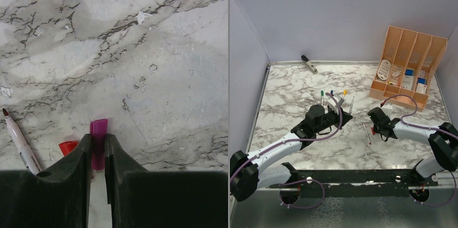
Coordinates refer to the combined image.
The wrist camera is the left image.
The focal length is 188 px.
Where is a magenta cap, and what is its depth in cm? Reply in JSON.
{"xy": [98, 129], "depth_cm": 14.9}
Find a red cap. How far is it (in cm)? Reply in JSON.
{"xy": [68, 147], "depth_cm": 15.0}
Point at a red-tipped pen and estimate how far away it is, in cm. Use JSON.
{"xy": [19, 142], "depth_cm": 15.4}
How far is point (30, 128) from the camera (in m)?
0.159
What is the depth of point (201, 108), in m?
0.145
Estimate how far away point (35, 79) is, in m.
0.150
